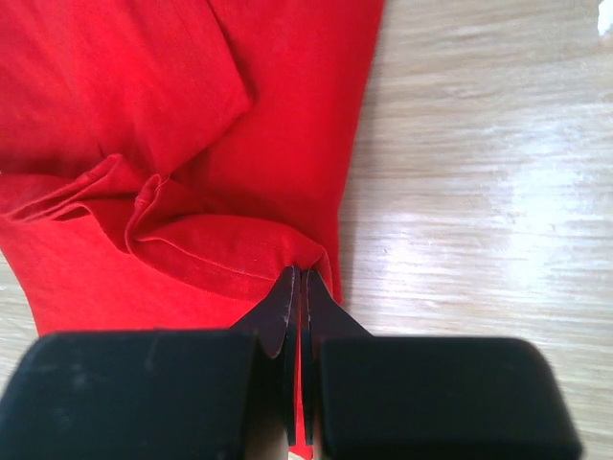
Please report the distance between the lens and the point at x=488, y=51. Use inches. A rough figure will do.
6 inches
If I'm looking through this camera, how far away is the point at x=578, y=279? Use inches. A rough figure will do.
7 inches
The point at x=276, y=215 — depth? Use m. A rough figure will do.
0.18 meters
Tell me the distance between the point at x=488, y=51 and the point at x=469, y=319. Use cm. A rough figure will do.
13 centimeters
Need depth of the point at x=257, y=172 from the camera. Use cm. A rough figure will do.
18 centimeters
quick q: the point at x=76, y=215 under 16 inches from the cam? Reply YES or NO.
YES
